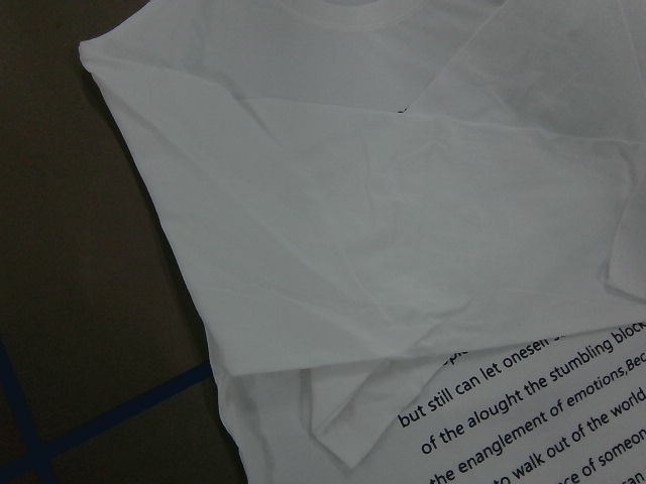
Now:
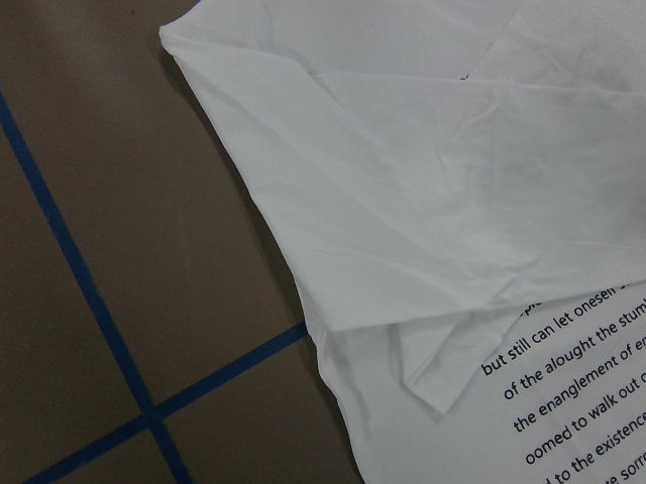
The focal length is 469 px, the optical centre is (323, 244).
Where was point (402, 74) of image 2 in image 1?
[337, 103]
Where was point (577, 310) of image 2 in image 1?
[506, 360]
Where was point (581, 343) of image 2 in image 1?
[508, 397]
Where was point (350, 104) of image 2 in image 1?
[280, 132]
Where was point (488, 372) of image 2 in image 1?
[405, 424]
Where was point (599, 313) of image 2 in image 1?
[529, 365]
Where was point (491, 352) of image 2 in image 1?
[409, 402]
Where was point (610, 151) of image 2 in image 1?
[550, 194]
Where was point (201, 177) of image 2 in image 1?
[112, 202]
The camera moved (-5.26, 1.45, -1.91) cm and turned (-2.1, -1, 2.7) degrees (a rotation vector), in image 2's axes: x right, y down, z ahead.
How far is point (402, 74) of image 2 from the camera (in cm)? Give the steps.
Match in image 1: (337, 103)
Lens distortion: small
Without the rotation = (337, 103) rotated by (2.1, 1, -2.7) degrees = (338, 83)
Parallax in x = 338 - 402 = -64 px
Pixels from centre = 338 - 323 = 15 px
Depth = (focal length * move right - pixels from centre * move ahead) / parallax = (469 * (-5.26) - 15 * (-1.91)) / (-64) = (-2466.94 - (-28.65)) / (-64) = -2438.29 / (-64) = 38.1 cm
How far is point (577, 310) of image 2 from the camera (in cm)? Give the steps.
Match in image 1: (506, 360)
Lens distortion: small
Without the rotation = (506, 360) rotated by (2.1, 1, -2.7) degrees = (519, 334)
Parallax in x = 519 - 577 = -58 px
Pixels from centre = 519 - 323 = 196 px
Depth = (focal length * move right - pixels from centre * move ahead) / parallax = (469 * (-5.26) - 196 * (-1.91)) / (-58) = (-2466.94 - (-374.36)) / (-58) = -2092.58 / (-58) = 36.1 cm
